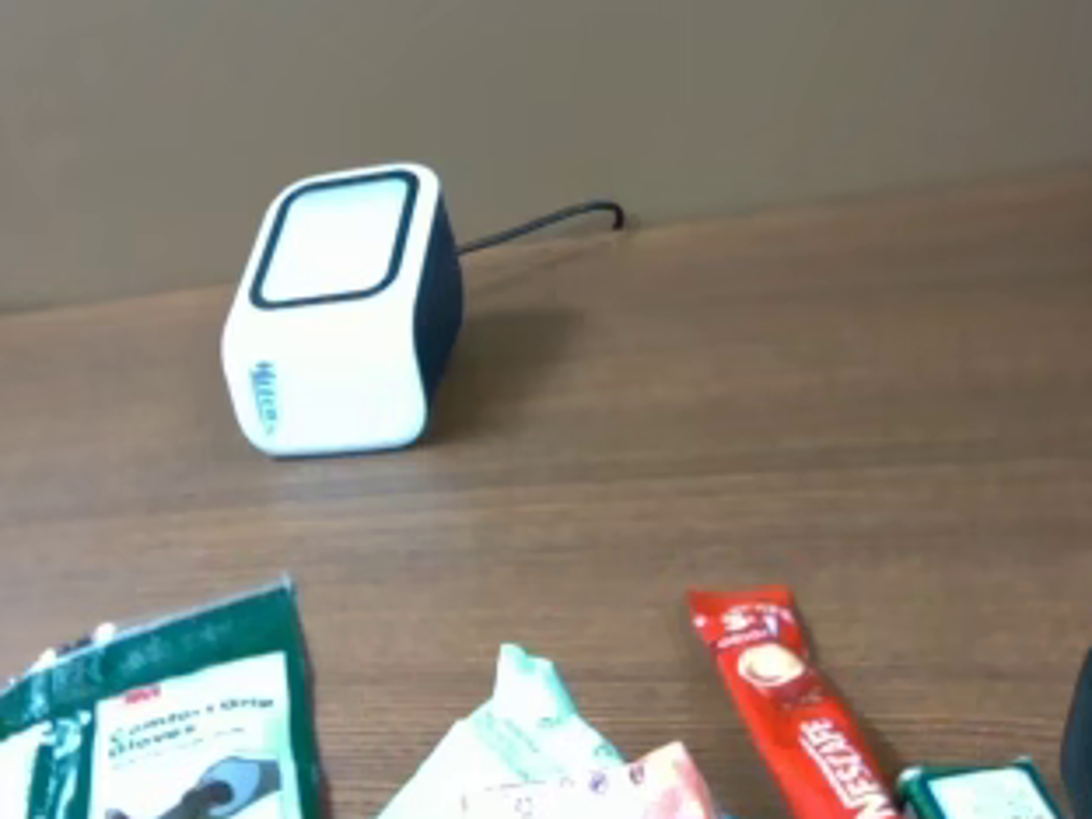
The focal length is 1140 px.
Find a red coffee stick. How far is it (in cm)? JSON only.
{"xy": [782, 691], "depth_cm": 29.4}
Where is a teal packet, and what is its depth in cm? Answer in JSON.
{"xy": [145, 789], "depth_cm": 32.4}
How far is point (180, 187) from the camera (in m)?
0.684
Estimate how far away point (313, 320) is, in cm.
47.9
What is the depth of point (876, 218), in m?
0.574
